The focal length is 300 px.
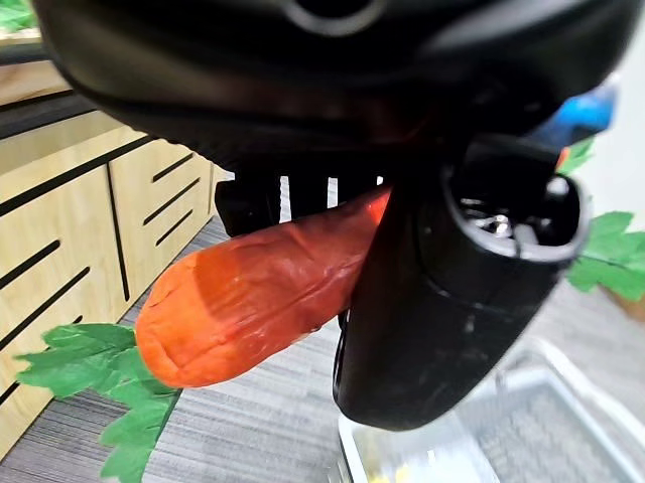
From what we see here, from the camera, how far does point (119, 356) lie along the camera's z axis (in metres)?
0.118

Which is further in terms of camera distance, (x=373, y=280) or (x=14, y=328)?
(x=14, y=328)

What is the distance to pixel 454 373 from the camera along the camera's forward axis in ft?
0.238

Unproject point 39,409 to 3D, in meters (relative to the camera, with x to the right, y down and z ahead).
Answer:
(-0.559, 0.293, 0.568)

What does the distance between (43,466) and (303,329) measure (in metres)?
0.815

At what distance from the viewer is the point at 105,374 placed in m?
0.115

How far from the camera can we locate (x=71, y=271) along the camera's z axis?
0.546 metres

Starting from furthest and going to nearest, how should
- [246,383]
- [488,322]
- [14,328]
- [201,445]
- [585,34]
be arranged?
[246,383] > [201,445] > [14,328] > [488,322] > [585,34]

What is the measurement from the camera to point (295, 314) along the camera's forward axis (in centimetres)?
9.2

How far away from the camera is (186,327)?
3.54 inches

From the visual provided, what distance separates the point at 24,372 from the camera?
11.2 centimetres

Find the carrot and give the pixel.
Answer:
(252,303)

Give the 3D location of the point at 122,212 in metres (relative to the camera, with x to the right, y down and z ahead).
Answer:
(-0.447, -0.084, 0.641)

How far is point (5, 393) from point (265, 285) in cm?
68.5

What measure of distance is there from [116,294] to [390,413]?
81.3 cm

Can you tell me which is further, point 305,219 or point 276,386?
point 276,386

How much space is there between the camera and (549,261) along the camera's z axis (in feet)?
0.166

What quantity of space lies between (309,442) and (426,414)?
80.7 cm
